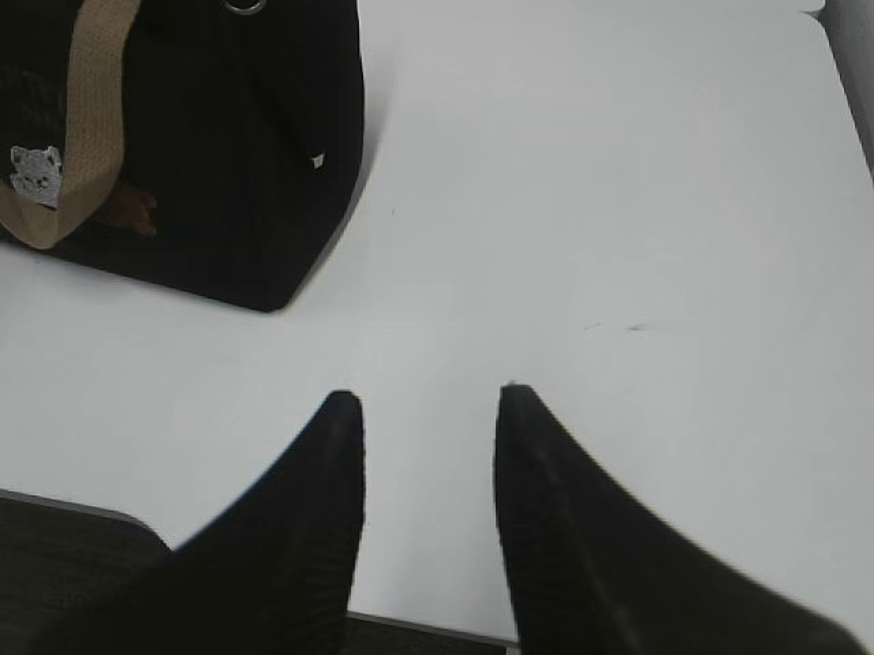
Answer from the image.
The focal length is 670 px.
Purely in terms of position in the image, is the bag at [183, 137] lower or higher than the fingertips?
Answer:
Higher.
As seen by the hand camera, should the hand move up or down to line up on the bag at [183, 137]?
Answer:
Up.
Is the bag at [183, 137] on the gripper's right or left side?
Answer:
Left.
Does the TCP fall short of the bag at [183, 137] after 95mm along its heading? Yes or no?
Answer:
Yes.
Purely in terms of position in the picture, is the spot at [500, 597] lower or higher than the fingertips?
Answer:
Lower.
